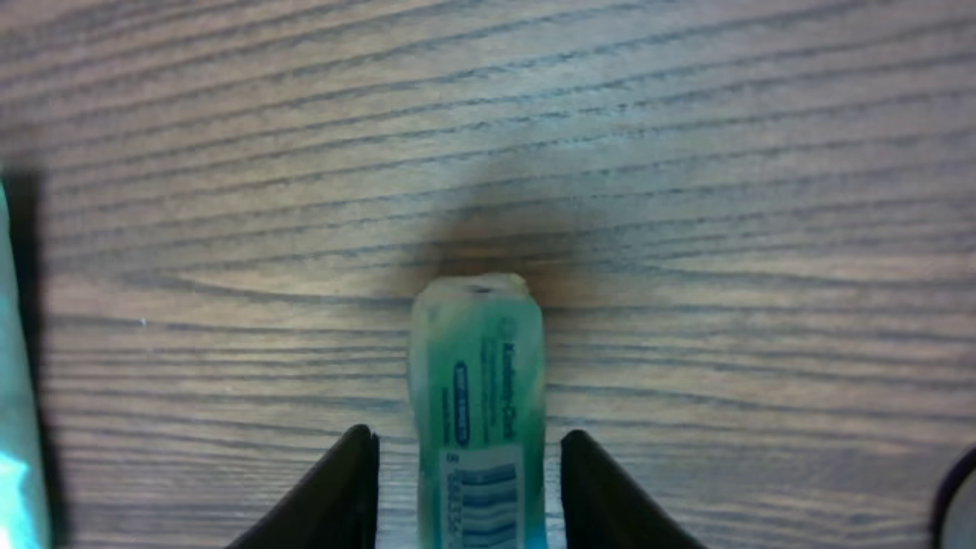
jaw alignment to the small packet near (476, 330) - 1 mm left and 30 mm up.
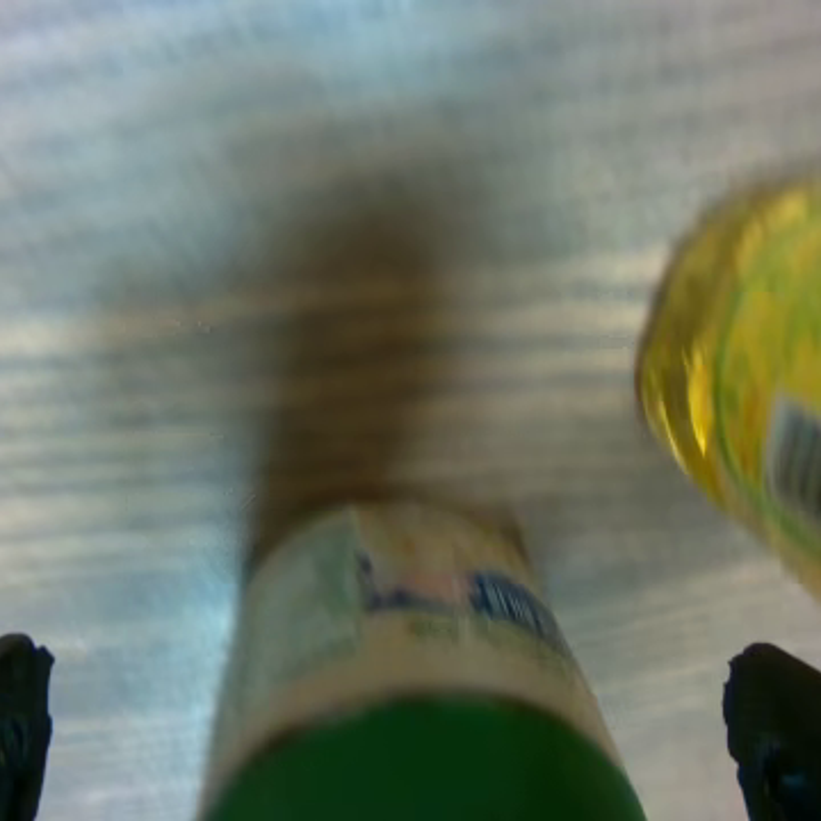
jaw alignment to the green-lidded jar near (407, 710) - 0 mm left and 5 mm down.
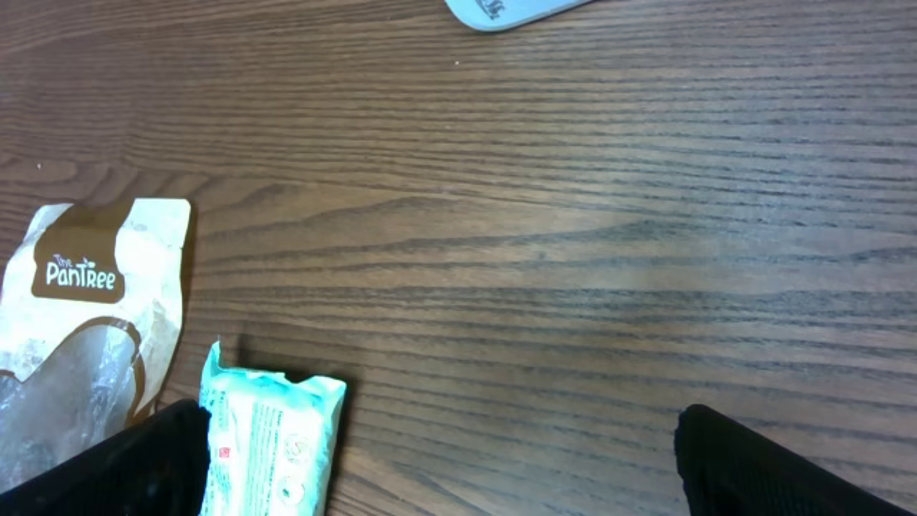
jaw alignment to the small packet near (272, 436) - 80 mm left and 85 mm down.
